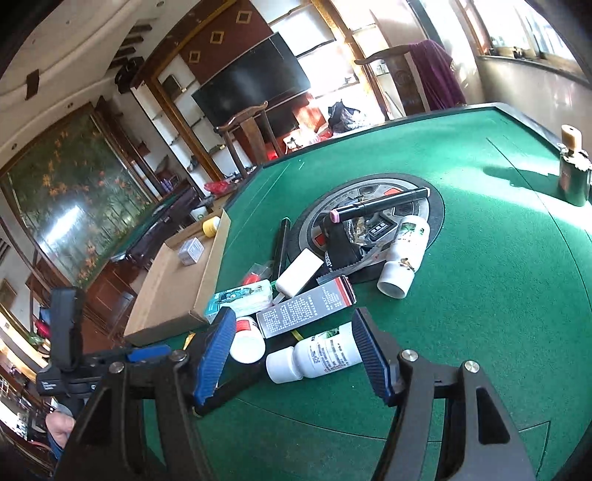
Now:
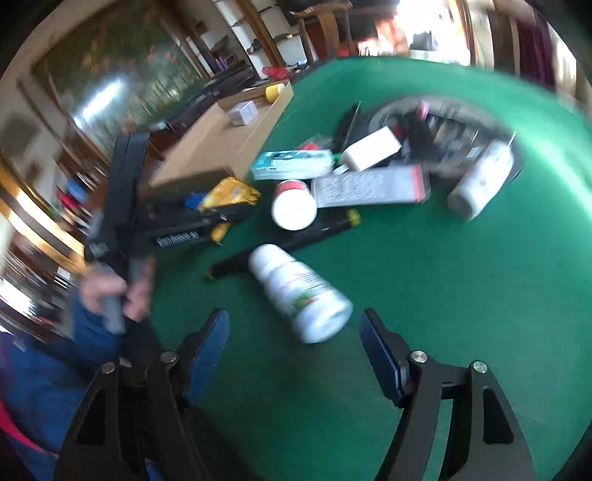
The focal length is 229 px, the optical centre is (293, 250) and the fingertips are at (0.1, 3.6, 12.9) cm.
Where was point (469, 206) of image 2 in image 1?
[397, 287]
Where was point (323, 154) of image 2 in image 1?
[261, 287]
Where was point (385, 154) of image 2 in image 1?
[309, 275]
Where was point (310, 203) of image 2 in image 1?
[258, 339]
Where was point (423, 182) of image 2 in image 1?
[347, 290]
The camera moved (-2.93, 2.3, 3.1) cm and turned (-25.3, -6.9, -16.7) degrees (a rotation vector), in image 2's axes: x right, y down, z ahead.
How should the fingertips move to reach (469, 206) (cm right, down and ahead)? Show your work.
Match in image 1: (397, 287)
Lens distortion: too large to triangulate
Estimated depth: about 13.6 cm
Right of the camera: about 13.6 cm
Down from the camera: about -3.4 cm
Offset = (right, down, depth) - fingertips = (13.6, -3.4, 13.6) - (0.1, 3.6, 12.9) = (13.5, -7.0, 0.7) cm
Is that point where the fingertips would close? no
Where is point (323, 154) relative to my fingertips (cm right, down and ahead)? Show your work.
Match in image 1: (261, 287)
Lens distortion: too large to triangulate
Estimated depth: about 20.2 cm
Right of the camera: about 2.8 cm
Down from the camera: about -9.1 cm
Offset = (right, down, depth) - fingertips = (2.8, -9.1, 20.2) - (0.1, 3.6, 12.9) = (2.7, -12.7, 7.3) cm
Is that point where the fingertips would close? no
